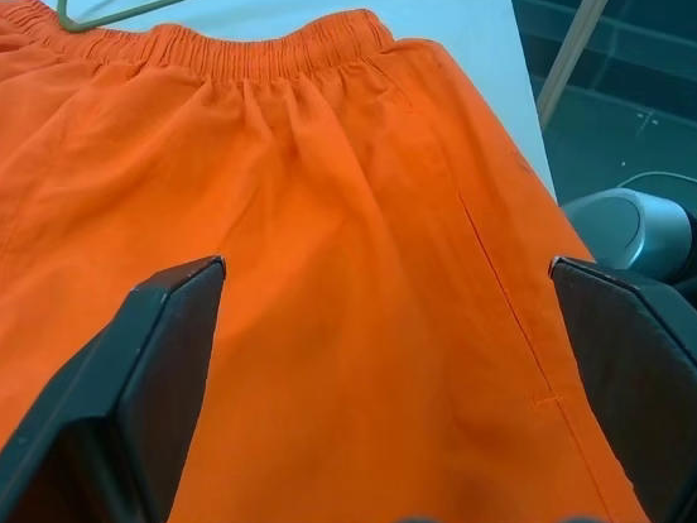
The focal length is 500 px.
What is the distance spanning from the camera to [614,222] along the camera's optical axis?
1.257 ft

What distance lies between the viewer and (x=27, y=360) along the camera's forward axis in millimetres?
180

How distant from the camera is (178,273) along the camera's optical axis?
9.1cm

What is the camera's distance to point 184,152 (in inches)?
9.30

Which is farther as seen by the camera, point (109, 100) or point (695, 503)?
point (109, 100)

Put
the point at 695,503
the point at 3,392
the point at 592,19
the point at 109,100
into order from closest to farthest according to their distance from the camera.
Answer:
1. the point at 695,503
2. the point at 3,392
3. the point at 109,100
4. the point at 592,19

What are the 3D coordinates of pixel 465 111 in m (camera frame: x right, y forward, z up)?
(0.053, 0.227, 0.069)

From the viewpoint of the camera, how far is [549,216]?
200 millimetres

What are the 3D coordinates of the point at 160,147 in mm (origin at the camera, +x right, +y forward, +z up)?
(-90, 237, 55)

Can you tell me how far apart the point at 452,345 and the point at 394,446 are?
42mm

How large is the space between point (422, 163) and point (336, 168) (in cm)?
3.9

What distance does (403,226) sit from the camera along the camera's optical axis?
21.0 cm

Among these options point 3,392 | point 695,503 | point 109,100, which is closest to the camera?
point 695,503

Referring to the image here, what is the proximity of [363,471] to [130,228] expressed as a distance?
139 millimetres

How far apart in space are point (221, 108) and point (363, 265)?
121 millimetres

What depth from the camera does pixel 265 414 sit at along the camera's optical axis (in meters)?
0.176

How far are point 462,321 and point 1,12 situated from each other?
0.988 feet

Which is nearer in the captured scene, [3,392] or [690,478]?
[690,478]

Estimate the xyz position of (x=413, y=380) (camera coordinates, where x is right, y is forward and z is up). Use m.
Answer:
(0.023, 0.178, -0.042)

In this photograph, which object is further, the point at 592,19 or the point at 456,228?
the point at 592,19

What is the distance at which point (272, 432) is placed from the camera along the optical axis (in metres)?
0.173

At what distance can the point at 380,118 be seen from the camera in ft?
0.789

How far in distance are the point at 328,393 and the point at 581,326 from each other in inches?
4.10
